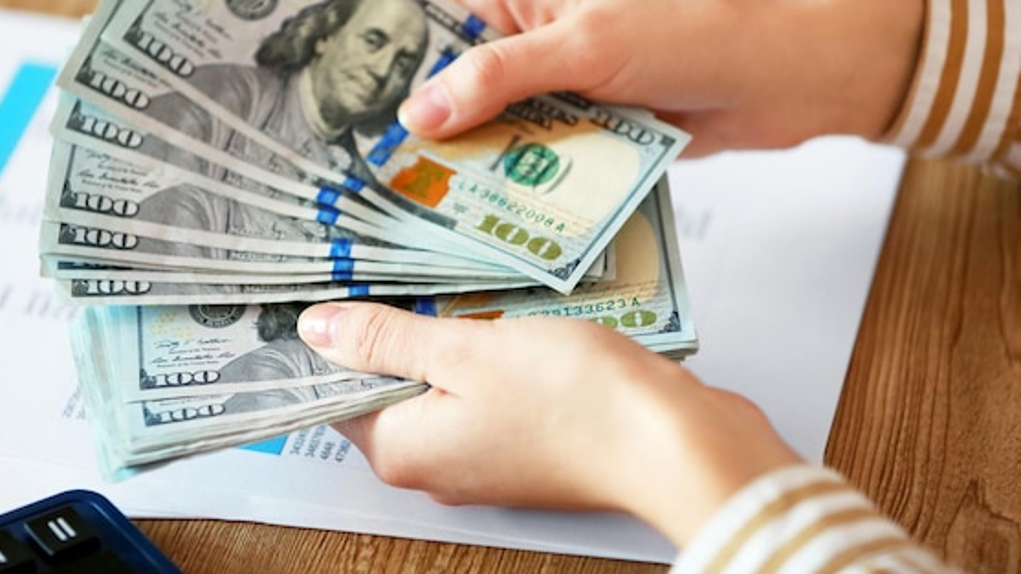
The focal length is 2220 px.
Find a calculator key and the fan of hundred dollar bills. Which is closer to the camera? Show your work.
Calculator key: pixel (63, 534), depth ≈ 54.4 cm
Fan of hundred dollar bills: pixel (316, 182), depth ≈ 63.9 cm
Depths: 54.4 < 63.9
Closer to the camera: calculator key
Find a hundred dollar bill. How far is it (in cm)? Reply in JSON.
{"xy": [347, 77], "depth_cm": 66.2}
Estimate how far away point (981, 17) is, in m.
0.669
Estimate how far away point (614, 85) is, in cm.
66.2
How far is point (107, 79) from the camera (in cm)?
63.4
